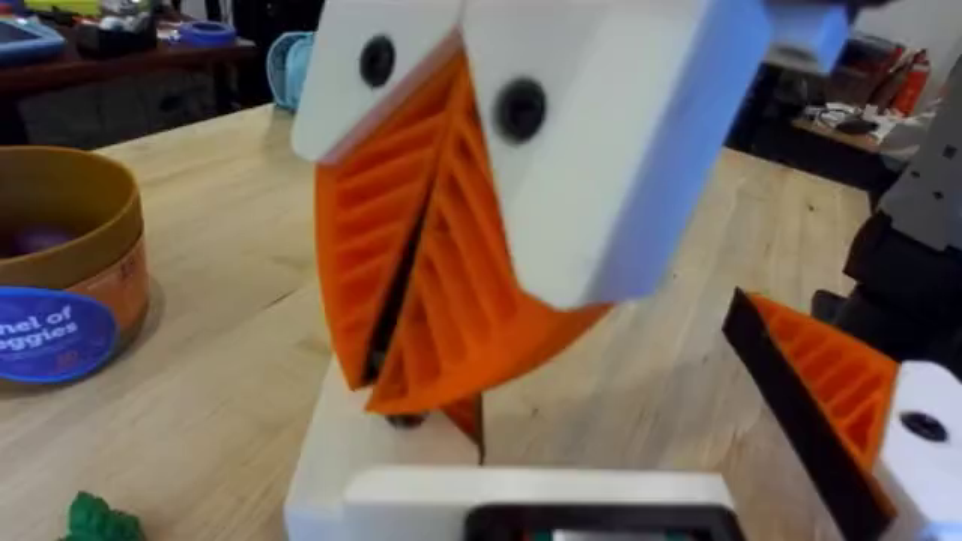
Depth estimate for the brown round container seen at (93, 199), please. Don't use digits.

fifteen inches

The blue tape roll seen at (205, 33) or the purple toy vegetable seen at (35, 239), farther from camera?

the blue tape roll

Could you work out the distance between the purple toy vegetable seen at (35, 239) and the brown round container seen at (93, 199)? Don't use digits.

two inches

